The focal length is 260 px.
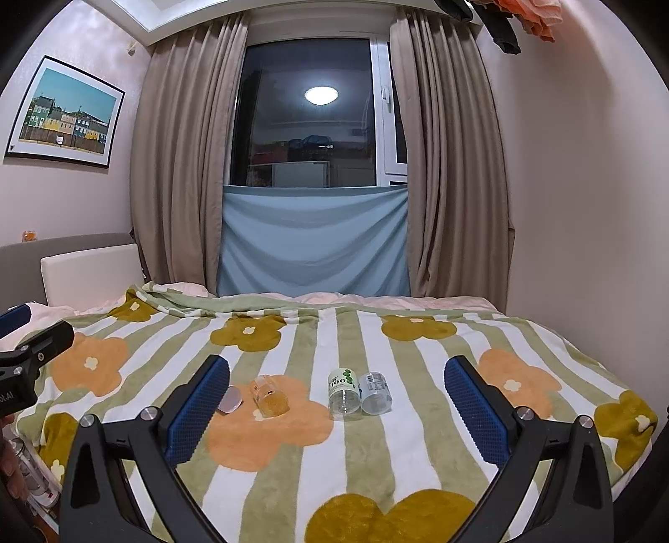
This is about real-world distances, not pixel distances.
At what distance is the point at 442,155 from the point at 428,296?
28.42 inches

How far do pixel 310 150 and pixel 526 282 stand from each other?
138.4cm

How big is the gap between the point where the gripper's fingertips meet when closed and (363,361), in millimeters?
549

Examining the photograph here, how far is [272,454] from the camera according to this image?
0.352 meters

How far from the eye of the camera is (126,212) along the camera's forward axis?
110.8 centimetres

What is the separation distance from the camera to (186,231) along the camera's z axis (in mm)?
1123

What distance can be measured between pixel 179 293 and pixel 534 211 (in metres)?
1.638

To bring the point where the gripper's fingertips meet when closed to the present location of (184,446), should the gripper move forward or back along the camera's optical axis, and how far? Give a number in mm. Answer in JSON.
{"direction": "back", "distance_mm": 67}

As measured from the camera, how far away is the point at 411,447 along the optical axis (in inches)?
14.18

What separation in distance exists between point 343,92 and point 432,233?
1040 mm

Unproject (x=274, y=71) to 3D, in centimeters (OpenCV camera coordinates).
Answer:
(-41.3, -143.4, 124.3)

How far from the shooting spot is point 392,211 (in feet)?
4.463

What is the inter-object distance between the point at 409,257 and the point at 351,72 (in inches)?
49.66

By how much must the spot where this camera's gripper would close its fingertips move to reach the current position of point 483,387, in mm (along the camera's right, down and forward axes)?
(54, 2, -50)

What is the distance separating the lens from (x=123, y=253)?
100.2 cm

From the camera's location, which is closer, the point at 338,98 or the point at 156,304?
the point at 156,304

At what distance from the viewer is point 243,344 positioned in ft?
2.430

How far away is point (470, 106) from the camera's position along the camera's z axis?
3.420ft

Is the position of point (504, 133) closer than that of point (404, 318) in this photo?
No

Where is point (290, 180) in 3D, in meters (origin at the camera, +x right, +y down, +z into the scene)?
(-0.263, -0.615, 1.403)

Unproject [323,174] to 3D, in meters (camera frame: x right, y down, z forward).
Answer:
(-0.072, -0.642, 1.397)

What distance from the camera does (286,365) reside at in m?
0.650

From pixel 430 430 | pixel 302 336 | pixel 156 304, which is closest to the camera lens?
pixel 430 430

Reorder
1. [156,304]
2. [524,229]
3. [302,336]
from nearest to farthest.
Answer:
[302,336]
[156,304]
[524,229]

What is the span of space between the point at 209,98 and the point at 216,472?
155.9cm

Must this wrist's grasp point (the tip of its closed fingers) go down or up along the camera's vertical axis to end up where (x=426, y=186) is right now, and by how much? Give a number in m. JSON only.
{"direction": "up", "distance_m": 0.529}
